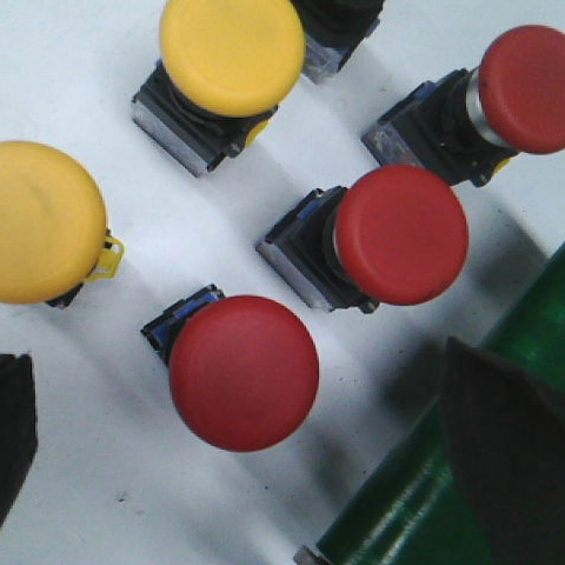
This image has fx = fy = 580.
From this photo, how wide is the red button at pixel (245, 370) in metres? Format: JSON
Answer:
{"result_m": 0.037}
Estimate how far from the lens the red button at pixel (245, 370) is. (in metres) Format: JSON
Answer:
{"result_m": 0.142}
